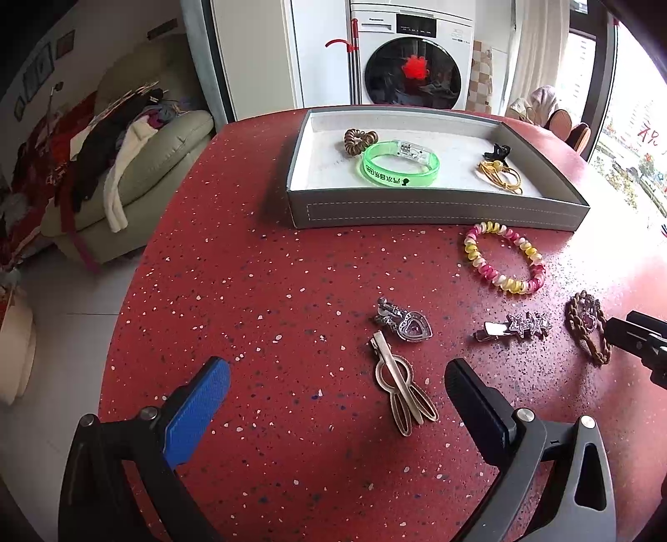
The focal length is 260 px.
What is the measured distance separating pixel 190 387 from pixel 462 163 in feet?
1.01

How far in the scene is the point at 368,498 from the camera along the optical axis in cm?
9.0

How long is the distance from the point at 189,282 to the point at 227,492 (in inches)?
5.83

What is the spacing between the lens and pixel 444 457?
9.8cm

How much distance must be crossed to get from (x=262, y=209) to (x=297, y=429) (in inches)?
6.99

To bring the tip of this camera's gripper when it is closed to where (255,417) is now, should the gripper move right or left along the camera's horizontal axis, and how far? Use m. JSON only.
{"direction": "left", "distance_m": 0.042}

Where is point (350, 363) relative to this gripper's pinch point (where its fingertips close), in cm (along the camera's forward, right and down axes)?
(0.1, 0.8, 0.7)

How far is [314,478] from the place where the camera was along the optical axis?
3.85 inches

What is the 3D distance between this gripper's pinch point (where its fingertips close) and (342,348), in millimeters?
8

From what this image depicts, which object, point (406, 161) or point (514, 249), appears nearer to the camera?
point (514, 249)

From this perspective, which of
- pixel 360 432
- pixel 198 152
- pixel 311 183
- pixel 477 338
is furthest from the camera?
pixel 198 152

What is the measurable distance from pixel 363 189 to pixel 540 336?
15.4cm

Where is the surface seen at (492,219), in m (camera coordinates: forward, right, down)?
(0.178, 0.128, -0.053)

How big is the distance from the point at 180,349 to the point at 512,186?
32.4cm

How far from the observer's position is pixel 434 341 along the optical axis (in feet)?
0.44

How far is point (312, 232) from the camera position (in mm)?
191

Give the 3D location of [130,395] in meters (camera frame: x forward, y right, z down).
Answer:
(0.122, -0.142, 0.075)

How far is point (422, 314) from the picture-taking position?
14.5 centimetres

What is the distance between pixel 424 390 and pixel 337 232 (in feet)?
0.41

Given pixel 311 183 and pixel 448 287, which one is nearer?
pixel 448 287

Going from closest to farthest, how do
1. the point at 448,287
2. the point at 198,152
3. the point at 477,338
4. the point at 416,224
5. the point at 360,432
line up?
the point at 360,432 → the point at 477,338 → the point at 448,287 → the point at 416,224 → the point at 198,152

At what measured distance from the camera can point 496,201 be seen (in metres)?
0.16

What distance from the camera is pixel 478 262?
0.16 meters

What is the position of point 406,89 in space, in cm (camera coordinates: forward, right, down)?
(95.7, 34.3, -95.8)

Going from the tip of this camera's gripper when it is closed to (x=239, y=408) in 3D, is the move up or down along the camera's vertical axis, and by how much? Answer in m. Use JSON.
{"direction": "down", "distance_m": 0.032}

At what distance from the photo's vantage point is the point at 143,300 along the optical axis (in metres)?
0.17

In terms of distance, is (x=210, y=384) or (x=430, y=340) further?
(x=430, y=340)
